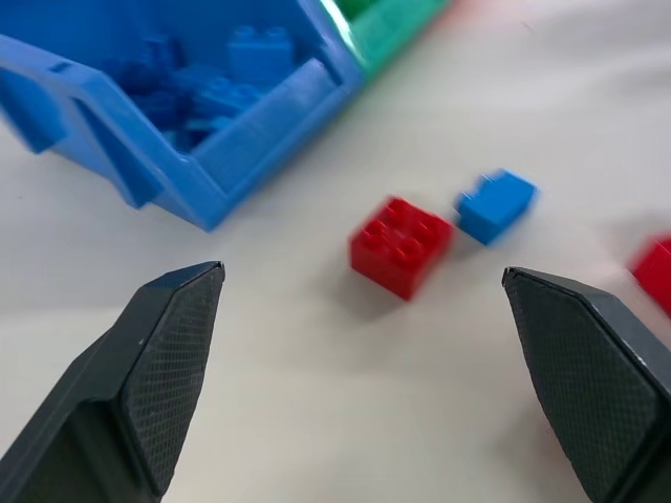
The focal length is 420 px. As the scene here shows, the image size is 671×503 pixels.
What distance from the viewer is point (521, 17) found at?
0.304 m

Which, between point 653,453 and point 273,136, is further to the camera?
point 273,136

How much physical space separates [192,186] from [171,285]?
97 mm

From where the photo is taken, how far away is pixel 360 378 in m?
0.147

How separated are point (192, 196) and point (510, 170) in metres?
0.153

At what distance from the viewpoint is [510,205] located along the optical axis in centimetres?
17.8

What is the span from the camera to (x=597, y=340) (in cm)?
6.9

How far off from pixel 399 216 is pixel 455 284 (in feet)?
0.118

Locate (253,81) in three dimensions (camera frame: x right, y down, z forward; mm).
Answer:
(-46, -98, 233)

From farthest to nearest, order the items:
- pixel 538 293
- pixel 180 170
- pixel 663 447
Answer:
pixel 180 170, pixel 538 293, pixel 663 447

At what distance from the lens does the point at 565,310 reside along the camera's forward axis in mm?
78

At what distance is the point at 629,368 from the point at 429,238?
0.341 ft

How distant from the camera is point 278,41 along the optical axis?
218 mm

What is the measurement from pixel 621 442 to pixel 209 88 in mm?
228

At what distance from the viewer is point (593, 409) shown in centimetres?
6.9

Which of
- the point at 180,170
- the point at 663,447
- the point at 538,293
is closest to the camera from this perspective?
the point at 663,447

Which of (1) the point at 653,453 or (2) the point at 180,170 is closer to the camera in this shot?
(1) the point at 653,453

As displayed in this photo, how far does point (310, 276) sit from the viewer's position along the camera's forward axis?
0.178 m

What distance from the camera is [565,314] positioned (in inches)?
3.07

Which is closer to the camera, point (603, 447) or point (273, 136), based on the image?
point (603, 447)

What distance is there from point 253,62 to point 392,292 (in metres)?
0.150

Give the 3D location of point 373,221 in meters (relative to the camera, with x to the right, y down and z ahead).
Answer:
(0.016, -0.013, 0.168)

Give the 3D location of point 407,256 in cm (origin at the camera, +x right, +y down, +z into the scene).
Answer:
(2.8, 0.1, 15.8)
